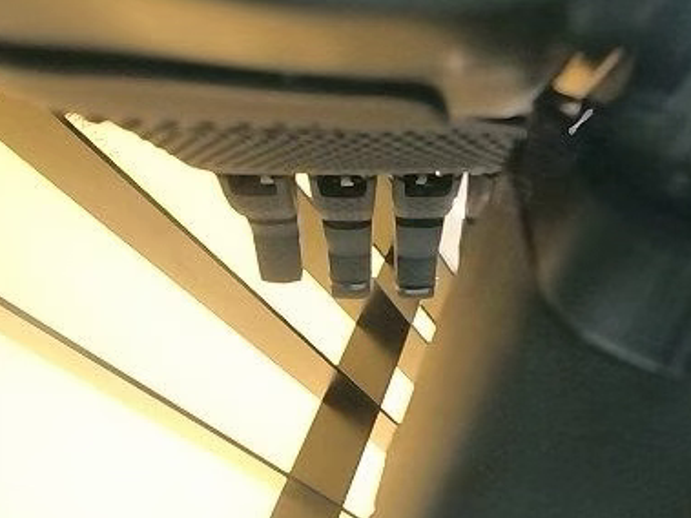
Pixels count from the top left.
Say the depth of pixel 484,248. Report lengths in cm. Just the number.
6.0
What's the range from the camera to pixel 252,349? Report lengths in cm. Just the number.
82.7
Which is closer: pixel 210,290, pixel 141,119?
pixel 141,119
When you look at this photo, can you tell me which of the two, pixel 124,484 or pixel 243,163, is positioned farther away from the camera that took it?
pixel 124,484
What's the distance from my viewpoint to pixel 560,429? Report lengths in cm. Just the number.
5.4
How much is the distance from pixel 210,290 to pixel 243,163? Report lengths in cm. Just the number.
70.9
